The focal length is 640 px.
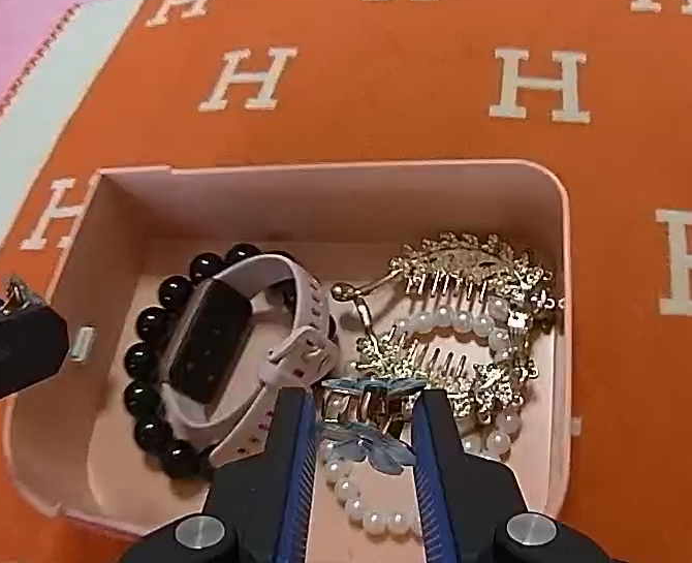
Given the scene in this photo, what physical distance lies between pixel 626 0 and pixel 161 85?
29.5 cm

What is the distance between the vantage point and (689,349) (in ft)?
0.75

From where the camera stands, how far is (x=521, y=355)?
0.770 ft

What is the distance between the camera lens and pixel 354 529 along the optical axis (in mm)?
223

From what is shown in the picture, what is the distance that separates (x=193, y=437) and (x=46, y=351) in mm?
100

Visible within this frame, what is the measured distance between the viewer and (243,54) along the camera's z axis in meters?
0.38

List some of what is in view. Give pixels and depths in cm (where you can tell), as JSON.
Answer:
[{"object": "blue flower clip", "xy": [364, 435]}, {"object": "pink-strapped watch", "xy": [228, 343], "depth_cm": 26.3}, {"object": "pink jewelry box", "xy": [547, 209], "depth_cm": 23.0}, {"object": "black bead bracelet", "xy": [150, 352]}]

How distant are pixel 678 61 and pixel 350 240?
207 millimetres

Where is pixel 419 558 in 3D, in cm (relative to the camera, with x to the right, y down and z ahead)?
(2.6, 9.9, 21.2)

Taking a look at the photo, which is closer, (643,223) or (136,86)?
(643,223)

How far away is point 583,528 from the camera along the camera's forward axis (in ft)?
0.68

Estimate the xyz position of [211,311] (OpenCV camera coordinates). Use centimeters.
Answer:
(-5.6, 1.3, 25.8)

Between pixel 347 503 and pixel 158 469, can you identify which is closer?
pixel 347 503

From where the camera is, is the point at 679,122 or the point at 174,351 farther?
the point at 679,122

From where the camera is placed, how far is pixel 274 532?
8.4cm

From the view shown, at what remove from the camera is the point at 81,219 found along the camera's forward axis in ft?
0.86

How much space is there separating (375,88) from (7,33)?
73.3 centimetres

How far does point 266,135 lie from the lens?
0.34 meters
